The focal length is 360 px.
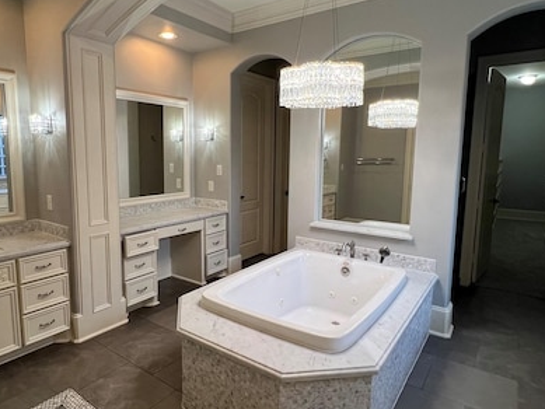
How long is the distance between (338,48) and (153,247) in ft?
8.17

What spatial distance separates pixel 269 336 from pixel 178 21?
112 inches

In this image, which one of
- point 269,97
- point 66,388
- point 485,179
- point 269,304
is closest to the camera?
point 66,388

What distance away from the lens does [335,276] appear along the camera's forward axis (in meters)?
3.11

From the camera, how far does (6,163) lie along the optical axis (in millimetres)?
2691

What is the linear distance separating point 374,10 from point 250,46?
128cm

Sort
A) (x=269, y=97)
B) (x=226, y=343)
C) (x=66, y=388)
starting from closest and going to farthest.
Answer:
(x=226, y=343) → (x=66, y=388) → (x=269, y=97)

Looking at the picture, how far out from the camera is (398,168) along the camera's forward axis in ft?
11.0

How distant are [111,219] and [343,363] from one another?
2144mm

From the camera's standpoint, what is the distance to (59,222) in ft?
8.92

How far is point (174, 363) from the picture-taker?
2520 mm

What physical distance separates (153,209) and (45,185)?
1220 millimetres

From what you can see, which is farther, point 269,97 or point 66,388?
point 269,97

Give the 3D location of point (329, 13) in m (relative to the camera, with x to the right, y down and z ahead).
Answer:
(0.49, -1.72, 3.22)

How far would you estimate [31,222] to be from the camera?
284cm

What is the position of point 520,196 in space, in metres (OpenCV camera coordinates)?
(5.24, -0.18, 8.21)

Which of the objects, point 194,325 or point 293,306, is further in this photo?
point 293,306

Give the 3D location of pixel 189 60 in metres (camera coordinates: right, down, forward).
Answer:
(-1.00, -1.69, 4.09)

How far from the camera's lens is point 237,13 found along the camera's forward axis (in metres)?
3.63

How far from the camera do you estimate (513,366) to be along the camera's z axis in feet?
8.92

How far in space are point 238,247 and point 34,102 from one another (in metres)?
2.65

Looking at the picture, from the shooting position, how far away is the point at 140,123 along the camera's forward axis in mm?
3634

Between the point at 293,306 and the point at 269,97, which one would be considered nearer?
the point at 293,306
